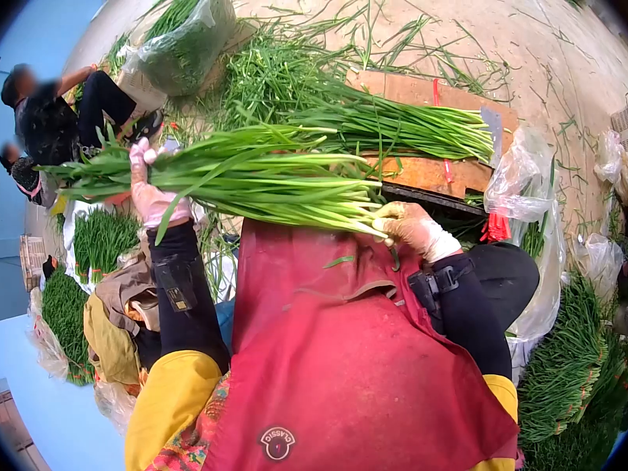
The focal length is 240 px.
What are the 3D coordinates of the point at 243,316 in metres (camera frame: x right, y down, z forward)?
(-0.122, 0.139, 0.388)

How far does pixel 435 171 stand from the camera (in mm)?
501

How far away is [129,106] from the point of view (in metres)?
0.838

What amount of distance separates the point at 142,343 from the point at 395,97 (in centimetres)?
109.8

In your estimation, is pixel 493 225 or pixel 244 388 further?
pixel 493 225

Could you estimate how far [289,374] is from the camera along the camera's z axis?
0.631 feet

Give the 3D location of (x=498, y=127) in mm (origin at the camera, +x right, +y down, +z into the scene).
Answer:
(485, -285, 448)

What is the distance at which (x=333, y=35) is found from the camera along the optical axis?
0.797 meters

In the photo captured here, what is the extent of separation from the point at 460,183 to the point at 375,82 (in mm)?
332

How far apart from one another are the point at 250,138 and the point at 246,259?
20.1cm

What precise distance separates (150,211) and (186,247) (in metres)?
0.068

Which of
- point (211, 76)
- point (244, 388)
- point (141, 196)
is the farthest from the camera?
point (211, 76)

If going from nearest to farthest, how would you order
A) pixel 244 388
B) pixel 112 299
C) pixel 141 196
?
pixel 244 388
pixel 141 196
pixel 112 299

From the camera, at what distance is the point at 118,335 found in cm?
56.5

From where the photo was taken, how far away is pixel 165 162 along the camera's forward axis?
254 millimetres

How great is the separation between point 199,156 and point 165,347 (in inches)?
11.25

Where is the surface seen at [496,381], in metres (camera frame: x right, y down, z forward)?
(0.215, 0.173, 0.183)

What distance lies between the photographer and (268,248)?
15.81 inches

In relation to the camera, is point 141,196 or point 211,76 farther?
point 211,76

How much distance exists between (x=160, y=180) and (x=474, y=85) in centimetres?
110.2

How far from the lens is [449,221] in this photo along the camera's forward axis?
0.647m

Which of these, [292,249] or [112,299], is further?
[112,299]

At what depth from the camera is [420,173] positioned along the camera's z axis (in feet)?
1.669
